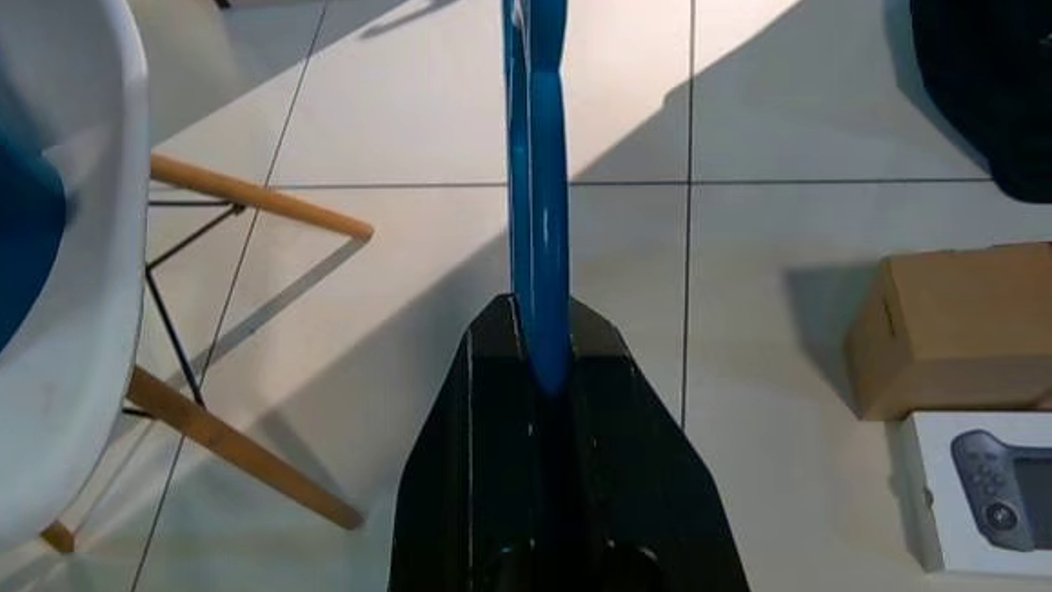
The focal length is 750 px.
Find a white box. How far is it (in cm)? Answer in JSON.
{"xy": [1002, 496], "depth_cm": 56.1}
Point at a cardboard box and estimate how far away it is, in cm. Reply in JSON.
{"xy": [952, 327], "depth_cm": 51.4}
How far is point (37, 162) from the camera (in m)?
0.539
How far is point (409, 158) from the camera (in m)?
1.011
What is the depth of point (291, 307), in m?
0.959
